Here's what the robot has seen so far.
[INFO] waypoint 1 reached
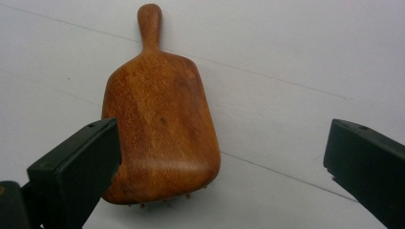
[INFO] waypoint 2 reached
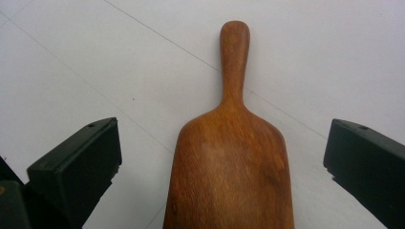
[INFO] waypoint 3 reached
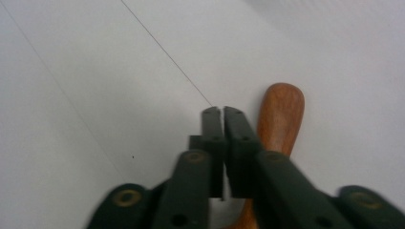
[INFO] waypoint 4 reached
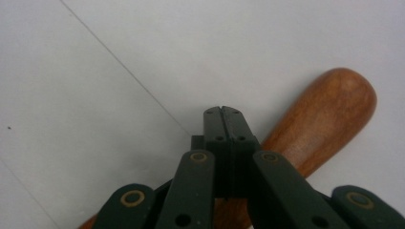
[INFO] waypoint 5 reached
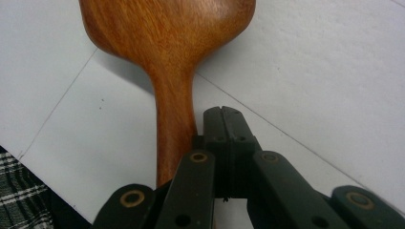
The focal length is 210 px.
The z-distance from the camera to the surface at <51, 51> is 13.4 centimetres.
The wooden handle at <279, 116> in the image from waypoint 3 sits 14.1 centimetres from the camera.
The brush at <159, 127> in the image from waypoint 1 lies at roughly 14.2 centimetres from the camera.
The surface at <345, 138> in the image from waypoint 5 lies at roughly 11.3 centimetres from the camera.
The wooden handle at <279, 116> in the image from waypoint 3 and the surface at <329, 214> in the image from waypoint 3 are 9.9 centimetres apart.
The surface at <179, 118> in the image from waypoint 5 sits 8.0 centimetres from the camera.
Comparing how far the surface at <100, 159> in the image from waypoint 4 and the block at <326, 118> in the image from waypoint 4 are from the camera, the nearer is the block at <326, 118> in the image from waypoint 4.
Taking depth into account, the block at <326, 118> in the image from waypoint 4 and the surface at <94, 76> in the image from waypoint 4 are 12.3 centimetres apart.
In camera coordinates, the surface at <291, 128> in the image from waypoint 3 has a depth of 13.9 centimetres.
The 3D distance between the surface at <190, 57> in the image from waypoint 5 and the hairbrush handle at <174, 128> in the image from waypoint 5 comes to 2.8 centimetres.
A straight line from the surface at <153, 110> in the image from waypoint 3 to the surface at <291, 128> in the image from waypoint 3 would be 10.7 centimetres long.
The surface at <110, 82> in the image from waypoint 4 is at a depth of 11.7 centimetres.
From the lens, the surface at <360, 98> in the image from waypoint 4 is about 8.0 centimetres away.
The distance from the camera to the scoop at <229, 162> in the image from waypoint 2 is 14.0 centimetres.
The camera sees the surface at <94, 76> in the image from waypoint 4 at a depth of 11.8 centimetres.
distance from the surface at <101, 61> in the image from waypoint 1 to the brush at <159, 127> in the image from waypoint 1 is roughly 14.9 centimetres
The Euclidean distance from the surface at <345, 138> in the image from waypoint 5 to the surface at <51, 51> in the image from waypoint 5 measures 18.6 centimetres.
